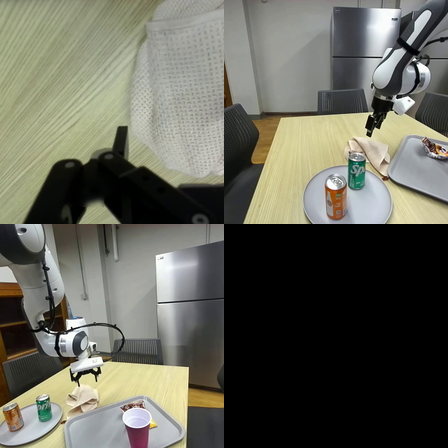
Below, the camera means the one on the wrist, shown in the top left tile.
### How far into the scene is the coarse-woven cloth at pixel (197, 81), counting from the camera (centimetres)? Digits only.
17.3

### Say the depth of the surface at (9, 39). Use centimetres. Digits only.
24.7

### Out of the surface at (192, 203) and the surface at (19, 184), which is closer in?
surface at (192, 203)

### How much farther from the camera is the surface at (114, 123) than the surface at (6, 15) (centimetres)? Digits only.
5.1

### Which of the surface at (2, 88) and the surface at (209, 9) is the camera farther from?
surface at (2, 88)

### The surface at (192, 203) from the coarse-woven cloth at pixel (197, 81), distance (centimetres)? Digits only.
12.2

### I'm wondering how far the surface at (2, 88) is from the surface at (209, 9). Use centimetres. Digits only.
23.7

